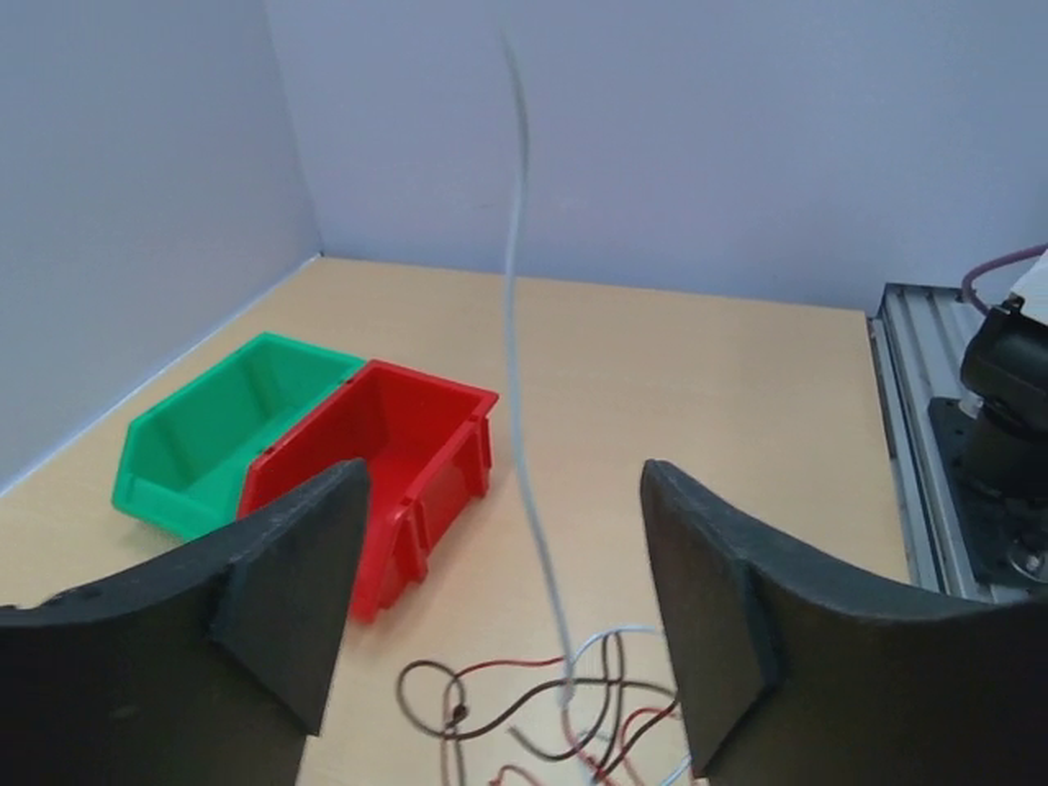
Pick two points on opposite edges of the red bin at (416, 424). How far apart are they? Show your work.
True size ≈ 12.9 cm
Edge pixels: (316, 408), (448, 526)
Apparent size = sqrt((448 - 316)^2 + (526 - 408)^2) = 177 px
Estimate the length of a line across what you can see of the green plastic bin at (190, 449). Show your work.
True size ≈ 18.0 cm
Edge pixels: (143, 517), (293, 339)
Apparent size = sqrt((293 - 143)^2 + (517 - 339)^2) = 233 px
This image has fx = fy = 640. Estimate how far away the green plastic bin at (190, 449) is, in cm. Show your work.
Depth = focal length * true size / apparent size = 640 * 18.0 / 233 = 49.4 cm
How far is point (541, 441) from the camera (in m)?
0.555
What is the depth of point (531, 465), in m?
0.530
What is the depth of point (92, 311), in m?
0.596
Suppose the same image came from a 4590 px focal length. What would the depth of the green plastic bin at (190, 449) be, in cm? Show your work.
Depth = focal length * true size / apparent size = 4590 * 18.0 / 233 = 354.6 cm
